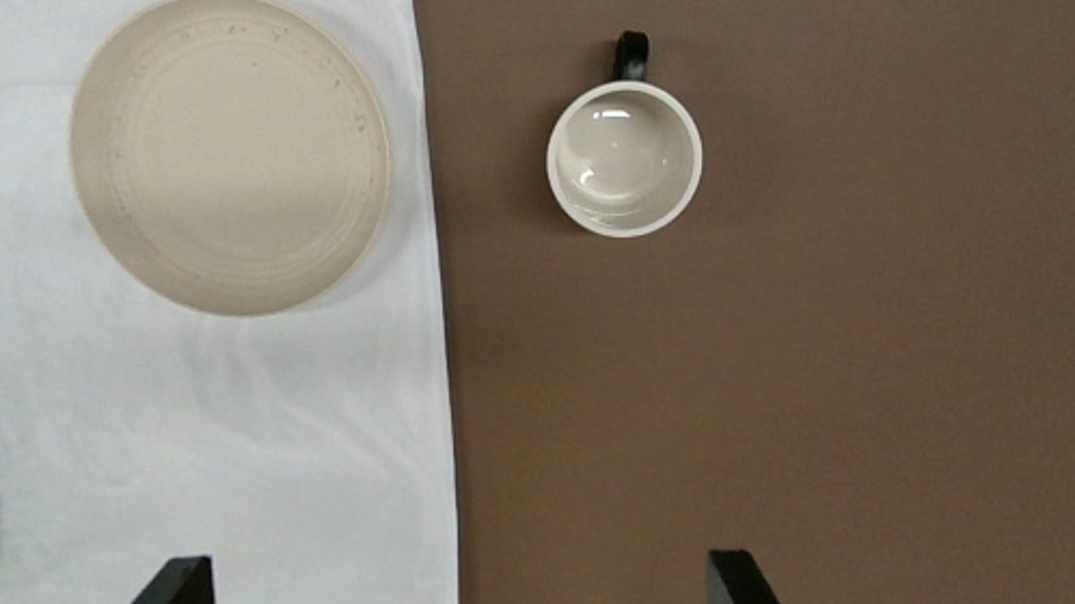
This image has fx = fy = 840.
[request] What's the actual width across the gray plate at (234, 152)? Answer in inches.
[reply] About 9 inches.
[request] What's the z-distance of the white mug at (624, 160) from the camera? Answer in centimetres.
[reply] About 59 centimetres.
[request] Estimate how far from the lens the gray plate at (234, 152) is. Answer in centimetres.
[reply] About 59 centimetres.
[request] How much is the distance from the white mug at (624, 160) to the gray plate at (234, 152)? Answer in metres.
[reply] About 0.27 metres.
